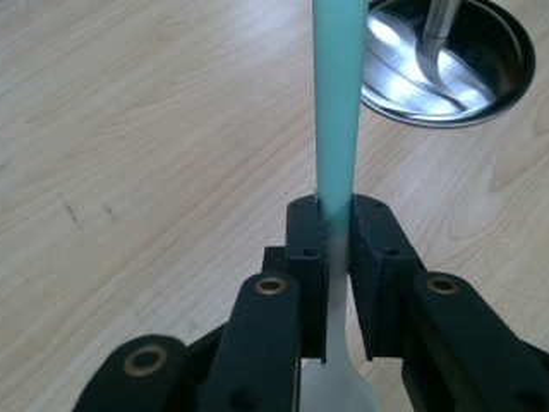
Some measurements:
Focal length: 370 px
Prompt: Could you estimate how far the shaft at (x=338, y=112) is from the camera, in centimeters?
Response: I'd say 8.3 centimeters.

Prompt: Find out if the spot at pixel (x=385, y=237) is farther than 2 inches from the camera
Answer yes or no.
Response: Yes.

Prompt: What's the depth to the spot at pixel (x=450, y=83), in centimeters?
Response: I'd estimate 26.3 centimeters.

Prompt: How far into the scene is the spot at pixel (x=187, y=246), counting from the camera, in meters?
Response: 0.239 meters.

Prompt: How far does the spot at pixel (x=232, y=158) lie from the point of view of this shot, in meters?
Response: Approximately 0.263 meters.

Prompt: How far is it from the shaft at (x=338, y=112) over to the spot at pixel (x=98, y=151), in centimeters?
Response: My estimate is 24.5 centimeters.

